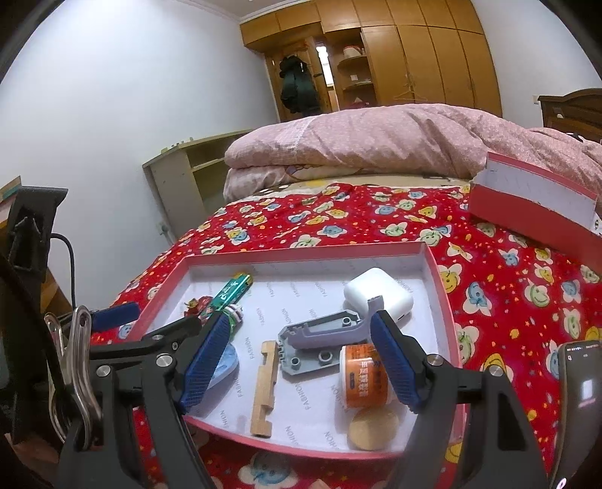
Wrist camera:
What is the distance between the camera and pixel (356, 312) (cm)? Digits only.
18.3
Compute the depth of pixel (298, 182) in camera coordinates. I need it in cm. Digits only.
70.2
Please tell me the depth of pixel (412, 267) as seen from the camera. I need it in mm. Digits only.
205
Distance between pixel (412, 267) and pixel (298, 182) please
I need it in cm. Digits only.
56.1
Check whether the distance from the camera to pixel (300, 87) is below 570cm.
Yes.
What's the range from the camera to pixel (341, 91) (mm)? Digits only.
2566
